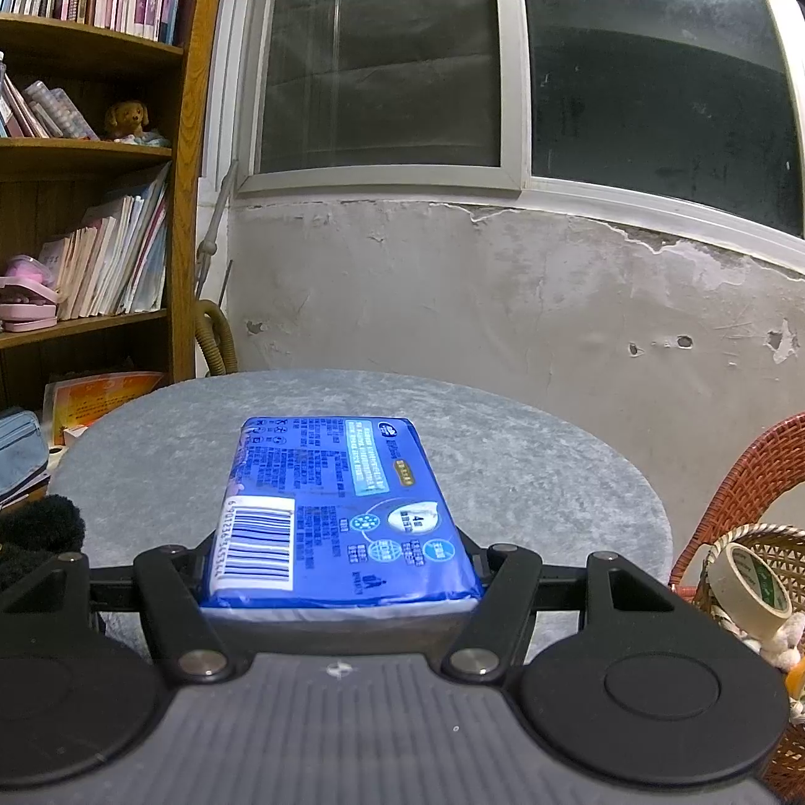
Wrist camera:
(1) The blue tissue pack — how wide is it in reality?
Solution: 58 millimeters
